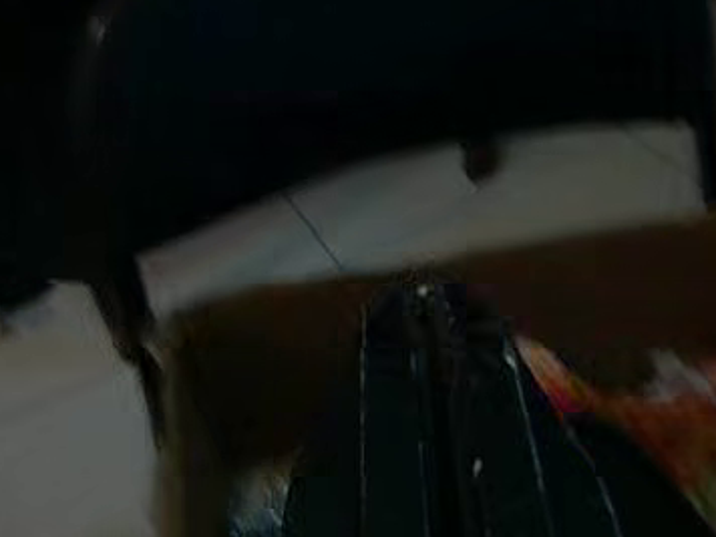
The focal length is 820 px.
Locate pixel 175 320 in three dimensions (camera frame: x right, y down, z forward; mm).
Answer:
(-99, 28, 454)

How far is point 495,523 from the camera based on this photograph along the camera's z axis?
69mm

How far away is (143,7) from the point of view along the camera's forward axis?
1.500 ft

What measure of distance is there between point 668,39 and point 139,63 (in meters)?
0.33

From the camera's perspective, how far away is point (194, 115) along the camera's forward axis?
1.586 ft

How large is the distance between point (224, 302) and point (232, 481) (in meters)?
0.13

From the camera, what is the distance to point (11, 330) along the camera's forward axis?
1172mm

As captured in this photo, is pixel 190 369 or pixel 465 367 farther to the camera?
pixel 190 369

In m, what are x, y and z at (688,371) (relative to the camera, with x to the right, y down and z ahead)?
(0.200, 0.061, 0.508)

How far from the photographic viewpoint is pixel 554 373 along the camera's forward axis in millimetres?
444

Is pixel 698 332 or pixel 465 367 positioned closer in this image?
pixel 465 367

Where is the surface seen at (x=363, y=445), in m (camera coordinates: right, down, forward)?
(0.001, 0.016, 0.078)

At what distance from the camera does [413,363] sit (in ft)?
0.29

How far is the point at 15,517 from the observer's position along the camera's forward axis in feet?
3.22

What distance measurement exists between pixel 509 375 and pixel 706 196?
0.52m

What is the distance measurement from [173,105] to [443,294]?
1.352 ft

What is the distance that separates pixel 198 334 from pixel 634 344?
266 millimetres

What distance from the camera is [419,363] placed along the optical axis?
87 millimetres

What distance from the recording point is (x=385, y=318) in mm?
97

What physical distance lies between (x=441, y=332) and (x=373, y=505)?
0.94 inches
